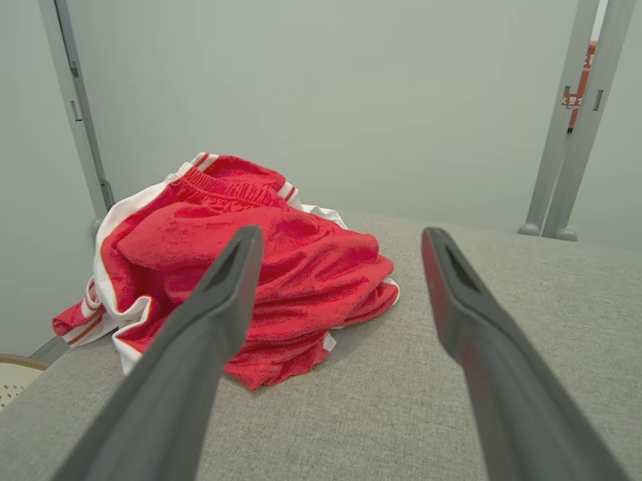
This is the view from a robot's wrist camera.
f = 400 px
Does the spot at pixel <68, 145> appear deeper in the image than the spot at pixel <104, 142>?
no
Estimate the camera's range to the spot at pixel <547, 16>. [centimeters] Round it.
60 cm
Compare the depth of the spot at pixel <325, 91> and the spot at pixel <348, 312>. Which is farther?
the spot at pixel <325, 91>
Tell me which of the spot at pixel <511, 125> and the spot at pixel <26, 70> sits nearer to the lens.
the spot at pixel <26, 70>
